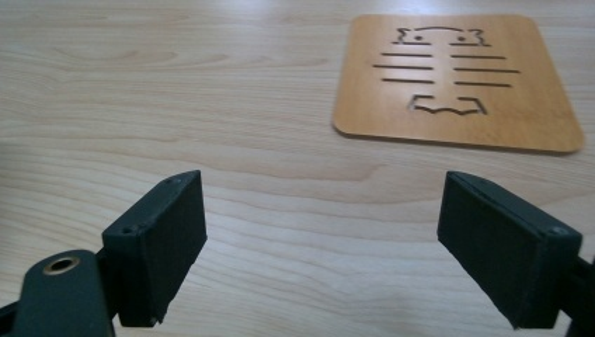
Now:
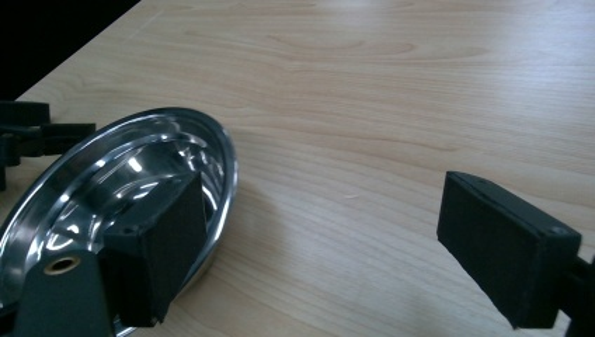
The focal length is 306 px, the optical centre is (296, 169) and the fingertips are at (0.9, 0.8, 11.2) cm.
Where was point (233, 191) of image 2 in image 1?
out of view
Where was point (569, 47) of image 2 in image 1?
[282, 52]
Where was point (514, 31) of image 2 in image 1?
[251, 40]
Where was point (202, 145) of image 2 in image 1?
out of view
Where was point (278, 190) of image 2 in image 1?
[16, 194]
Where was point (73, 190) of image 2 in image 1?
out of view
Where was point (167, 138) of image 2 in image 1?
out of view
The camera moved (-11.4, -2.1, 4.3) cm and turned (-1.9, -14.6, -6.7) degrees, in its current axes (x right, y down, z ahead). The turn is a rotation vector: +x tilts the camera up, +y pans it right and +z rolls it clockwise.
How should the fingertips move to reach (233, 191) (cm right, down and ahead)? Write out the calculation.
In image 1: out of view, so can't triangulate
Depth: about 13.9 cm
Right of the camera = (x - centre x) * depth / focal length = (233 - 296) * 13.9 / 306 = -2.9 cm
Down from the camera = (y - centre y) * depth / focal length = (191 - 169) * 13.9 / 306 = 1.0 cm
From the fingertips = (right, down, depth) - fingertips = (-2.9, 1.0, 13.9) - (0.9, 0.8, 11.2) = (-3.8, 0.2, 2.7) cm
Is that point where the fingertips would close? no
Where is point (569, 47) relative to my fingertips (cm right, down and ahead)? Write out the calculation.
In image 1: (282, 52)
Lens distortion: small
Without the rotation = (282, 52) rotated by (1.9, 14.6, 6.7) degrees = (376, 41)
Parallax in x = 376 - 569 = -193 px
Pixels from centre = 376 - 296 = 80 px
Depth = (focal length * move right - pixels from centre * move ahead) / parallax = (306 * (-11.4) - 80 * 4.3) / (-193) = (-3488.4 - 344) / (-193) = -3832.4 / (-193) = 19.9 cm
Right of the camera: about 17.9 cm
Down from the camera: about -8.0 cm
From the fingertips = (right, down, depth) - fingertips = (17.9, -8.0, 19.9) - (0.9, 0.8, 11.2) = (17.0, -8.8, 8.7) cm
Is that point where the fingertips would close? no
